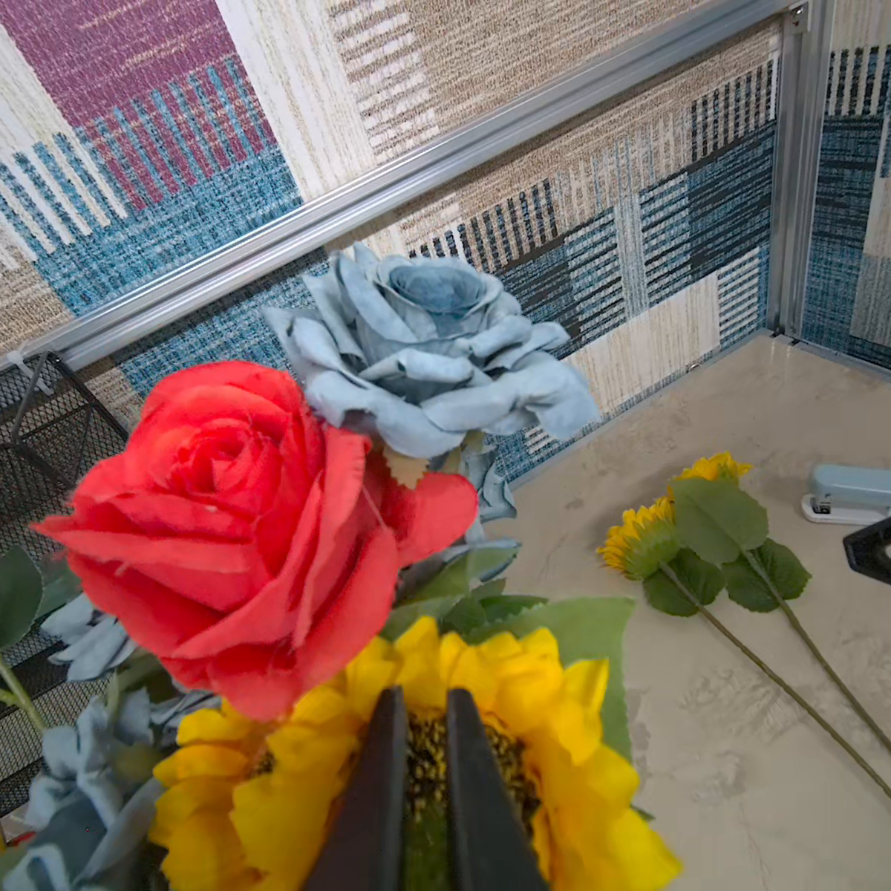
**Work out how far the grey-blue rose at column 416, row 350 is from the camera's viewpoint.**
11.9 cm.

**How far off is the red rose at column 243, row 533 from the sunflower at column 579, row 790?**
It comes to 7.6 cm.

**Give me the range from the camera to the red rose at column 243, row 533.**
Around 9.7 cm.

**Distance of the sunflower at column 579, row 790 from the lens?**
Depth: 8.8 cm.

